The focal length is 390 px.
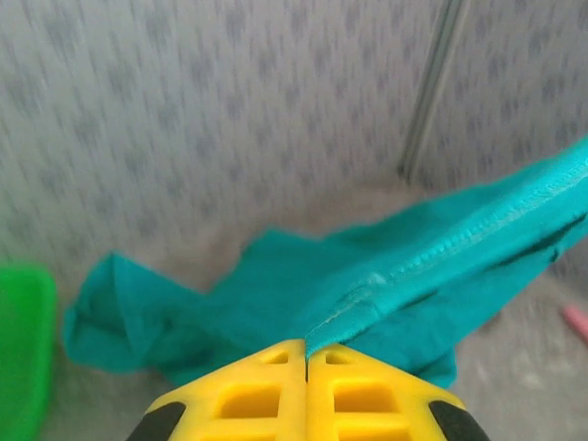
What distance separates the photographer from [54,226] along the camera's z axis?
590 millimetres

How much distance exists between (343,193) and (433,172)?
0.887 ft

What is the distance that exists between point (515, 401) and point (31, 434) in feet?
1.942

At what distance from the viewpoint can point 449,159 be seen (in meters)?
0.928

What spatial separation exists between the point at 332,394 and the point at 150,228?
676 mm

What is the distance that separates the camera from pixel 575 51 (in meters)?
0.648

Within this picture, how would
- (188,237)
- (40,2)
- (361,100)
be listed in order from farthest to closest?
(361,100) → (188,237) → (40,2)

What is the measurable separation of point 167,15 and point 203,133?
18.5 centimetres

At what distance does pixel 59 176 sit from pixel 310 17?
1.506 feet

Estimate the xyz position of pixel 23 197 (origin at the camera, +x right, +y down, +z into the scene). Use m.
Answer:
(-0.376, -0.033, 0.541)

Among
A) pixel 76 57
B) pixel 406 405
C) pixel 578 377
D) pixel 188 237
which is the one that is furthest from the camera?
pixel 188 237

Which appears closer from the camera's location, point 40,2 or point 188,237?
point 40,2

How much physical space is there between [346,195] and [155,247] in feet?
1.372

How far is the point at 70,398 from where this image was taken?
0.482 meters

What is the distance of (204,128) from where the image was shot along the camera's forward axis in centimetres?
64.0

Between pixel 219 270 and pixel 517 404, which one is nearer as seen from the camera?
pixel 517 404

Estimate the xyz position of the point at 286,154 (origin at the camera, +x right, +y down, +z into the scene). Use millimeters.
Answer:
(-15, -132, 778)

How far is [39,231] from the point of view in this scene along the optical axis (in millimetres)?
581

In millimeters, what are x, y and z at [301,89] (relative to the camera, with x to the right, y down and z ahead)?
(14, -239, 708)

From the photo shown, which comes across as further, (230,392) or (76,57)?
(76,57)

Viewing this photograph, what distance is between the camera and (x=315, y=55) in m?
0.683

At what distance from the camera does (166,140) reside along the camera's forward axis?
0.614 meters

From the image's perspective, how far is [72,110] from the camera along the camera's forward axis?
0.514m
